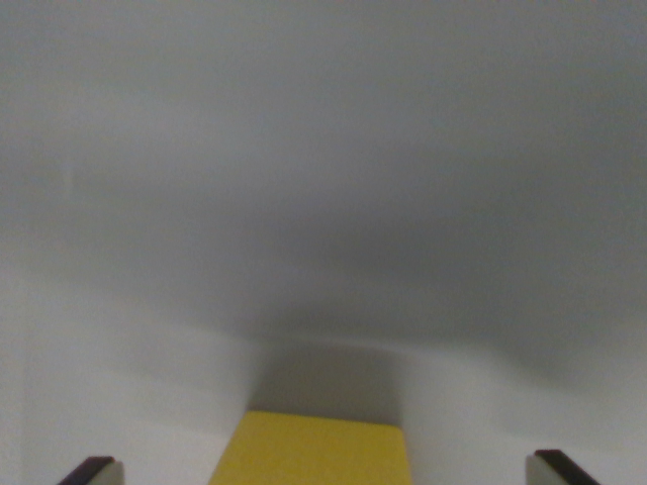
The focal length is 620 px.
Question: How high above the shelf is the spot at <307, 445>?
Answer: 17 mm

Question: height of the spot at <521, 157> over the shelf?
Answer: 0 mm

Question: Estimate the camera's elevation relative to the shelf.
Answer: 163 mm

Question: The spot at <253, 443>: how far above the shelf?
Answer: 18 mm

